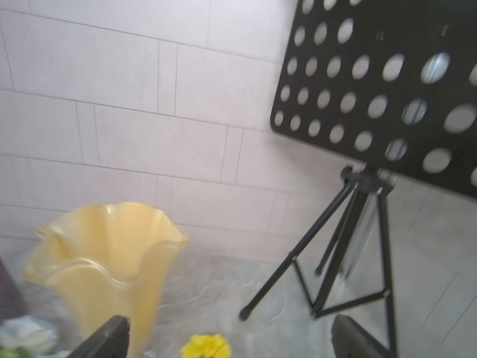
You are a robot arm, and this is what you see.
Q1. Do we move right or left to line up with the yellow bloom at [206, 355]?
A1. Easy: left.

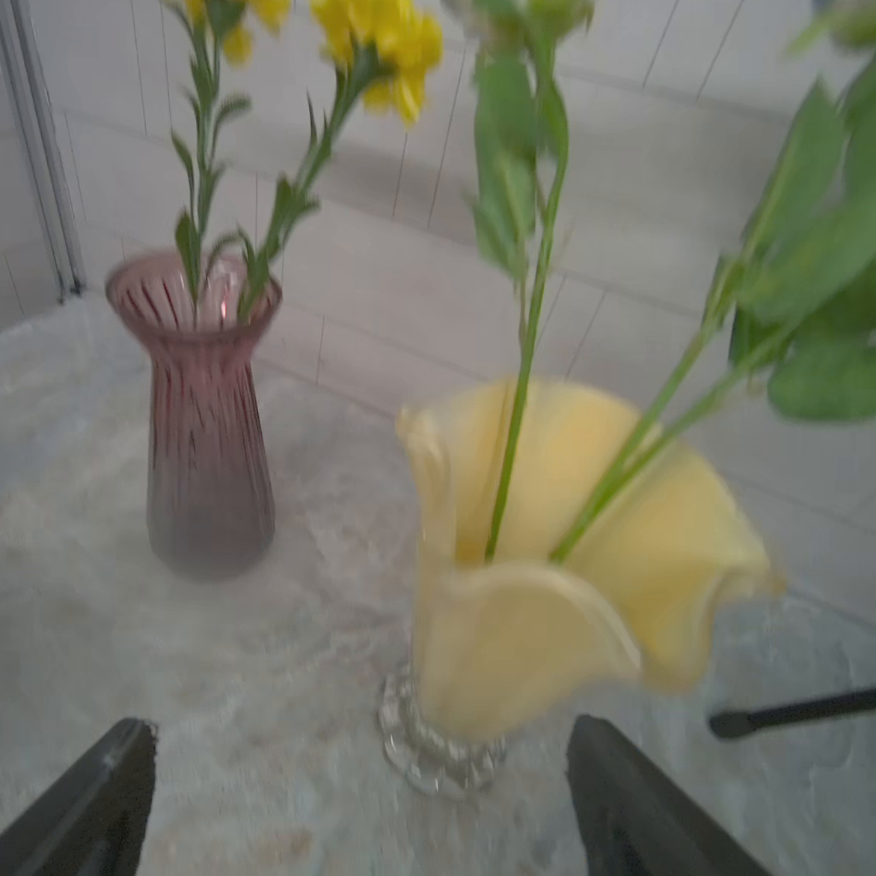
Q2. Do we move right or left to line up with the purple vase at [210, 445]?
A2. Easy: left.

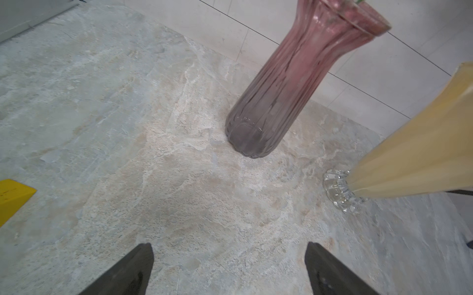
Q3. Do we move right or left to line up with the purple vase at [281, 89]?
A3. Easy: right.

